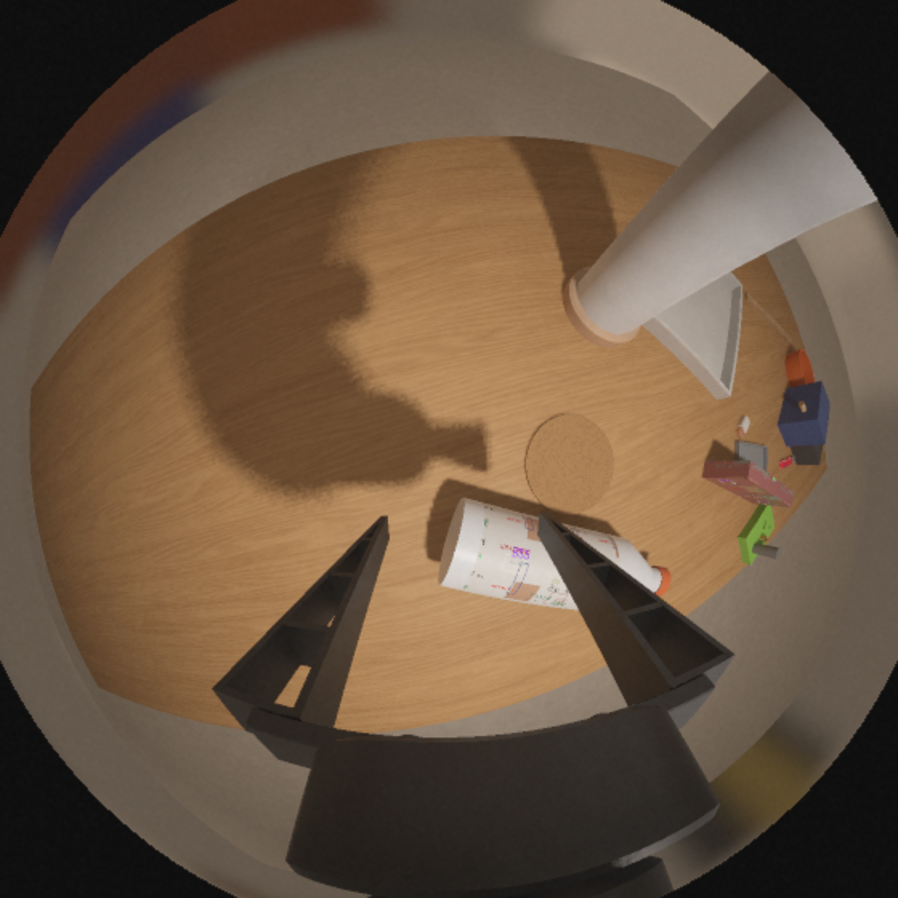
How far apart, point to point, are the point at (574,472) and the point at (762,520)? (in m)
0.343
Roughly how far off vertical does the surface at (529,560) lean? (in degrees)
77
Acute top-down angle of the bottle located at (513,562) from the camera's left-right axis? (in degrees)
16
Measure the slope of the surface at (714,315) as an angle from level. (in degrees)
0
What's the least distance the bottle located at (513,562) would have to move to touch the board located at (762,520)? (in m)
0.190
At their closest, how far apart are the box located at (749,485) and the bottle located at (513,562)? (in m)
0.123
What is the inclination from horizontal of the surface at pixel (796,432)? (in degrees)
90
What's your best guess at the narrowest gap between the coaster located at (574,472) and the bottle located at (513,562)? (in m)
0.016
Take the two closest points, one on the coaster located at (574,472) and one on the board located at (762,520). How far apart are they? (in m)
0.261
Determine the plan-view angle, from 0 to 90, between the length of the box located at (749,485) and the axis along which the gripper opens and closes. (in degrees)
19
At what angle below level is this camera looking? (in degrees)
86
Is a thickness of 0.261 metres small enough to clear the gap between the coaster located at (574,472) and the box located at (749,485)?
No.
